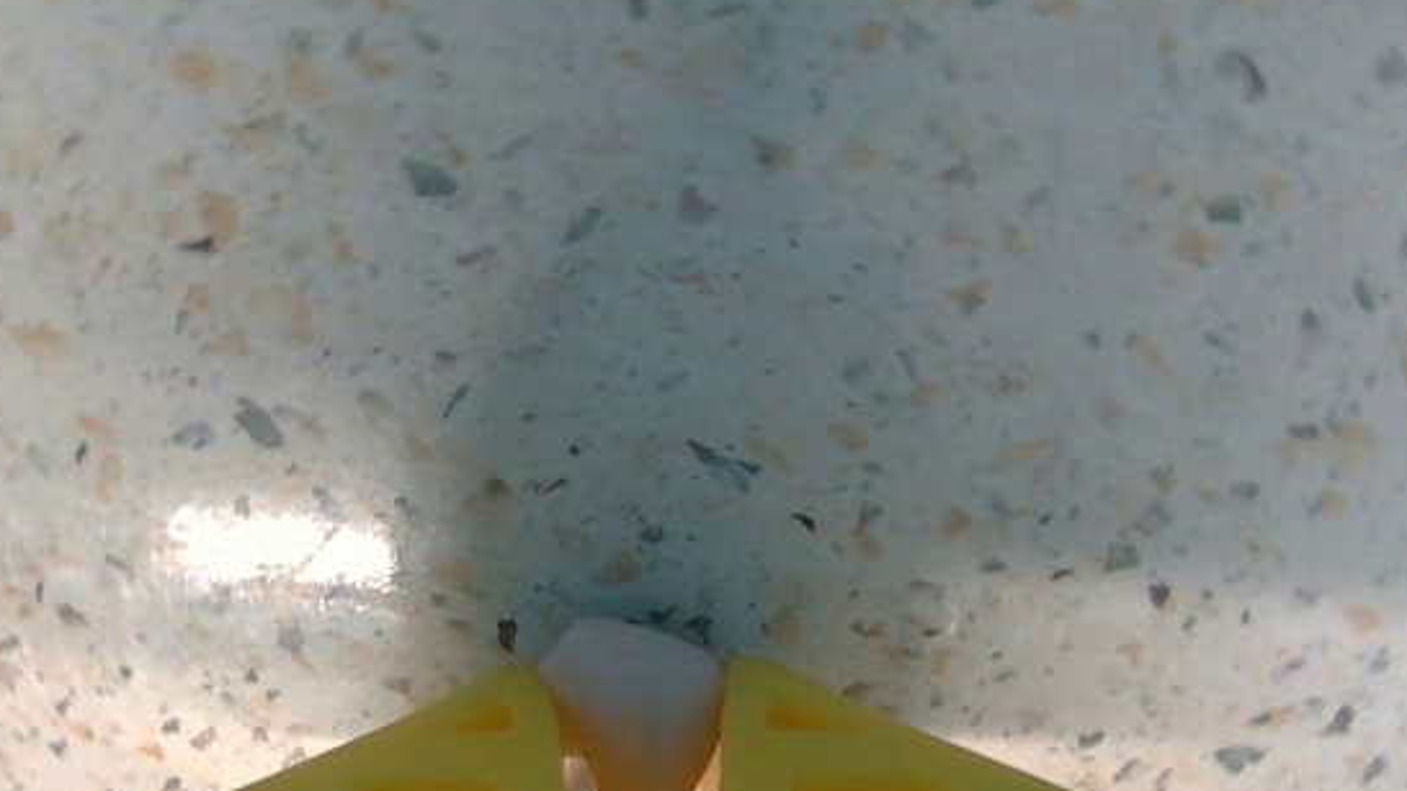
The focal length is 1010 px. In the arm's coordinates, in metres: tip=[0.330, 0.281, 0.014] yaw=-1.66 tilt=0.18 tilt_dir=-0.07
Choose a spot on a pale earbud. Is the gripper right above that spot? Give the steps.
Pale earbud: at (632, 717)
Spot straight below the gripper: (639, 720)
Offset right in the picture ≈ -0.001 m
Offset up in the picture ≈ 0.004 m
Picture right, in the arm's axes = (cos(yaw), sin(yaw)) = (cos(-1.66), sin(-1.66)) = (-0.089, -0.996)
Picture up, in the arm's axes = (-sin(yaw), cos(yaw)) = (0.996, -0.089)
Move = offset right × picture right + offset up × picture up = -0.001 × (-0.089, -0.996) + 0.004 × (0.996, -0.089) = (0.004, 0.001) m
Target = tip + move = (0.330, 0.281) + (0.004, 0.001) = (0.334, 0.282) m
Length of the move = √(0.004² + 0.001²) = 0.004 m
Lined up (within 0.02 m)? 0.004 < 0.02, so yes
